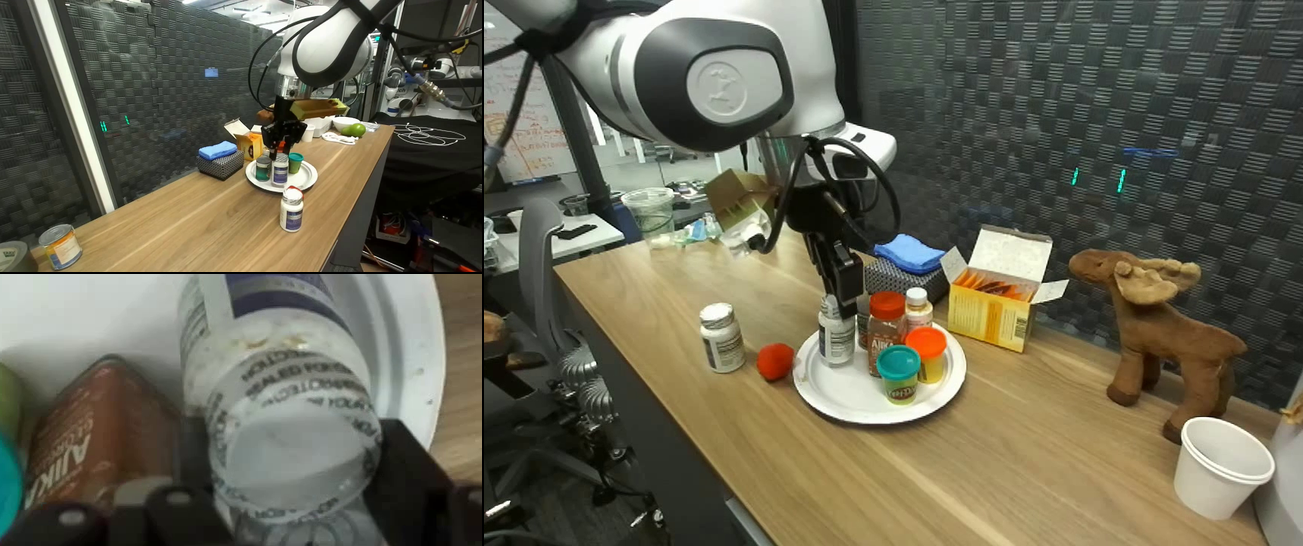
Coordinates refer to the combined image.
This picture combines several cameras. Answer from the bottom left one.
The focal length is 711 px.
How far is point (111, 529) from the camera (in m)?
0.124
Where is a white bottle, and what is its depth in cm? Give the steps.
Location: (278, 372)
Edge pixels: (186, 410), (357, 347)
Apparent size = √((357 - 186)² + (410 - 347)²) = 182 px
Physical size ≈ 4.4 cm
Distance from the camera = focal length × physical size / apparent size = 711 × 4.4 / 182 = 17.2 cm
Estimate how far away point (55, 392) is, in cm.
25.7
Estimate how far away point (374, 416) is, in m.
0.161
